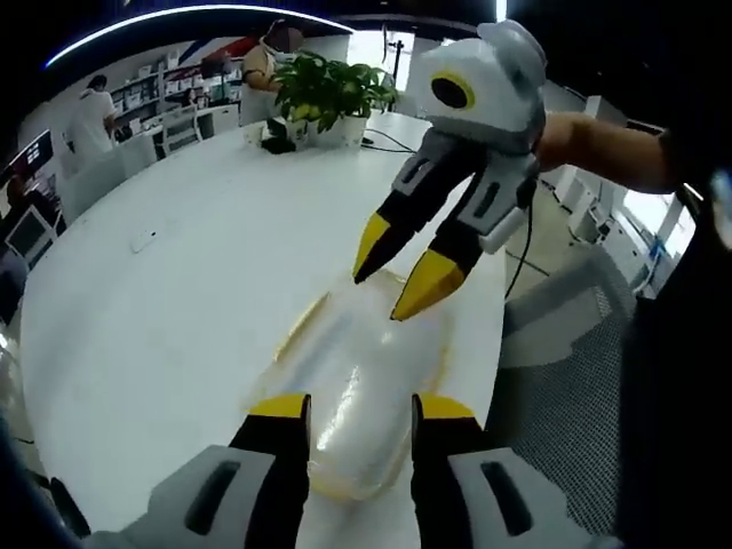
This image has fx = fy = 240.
**Question:** Is the distance from the camera to the white table at pixel (172, 320) greater than the distance to the potted plant at pixel (332, 92)? Reply YES or NO.
**Answer:** NO

**Question:** Point (557, 248) vs point (236, 235): how much deeper into the scene is the first, in centimeters? Digits only.
**Answer:** 177.8

**Question:** Which is nearer to the camera, would you say: point (536, 308) or point (232, 113)?
**Answer:** point (536, 308)

**Question:** how far away is point (199, 411) from the camera in this shot
Measure in centimeters. Digits only.
**Answer:** 16.6

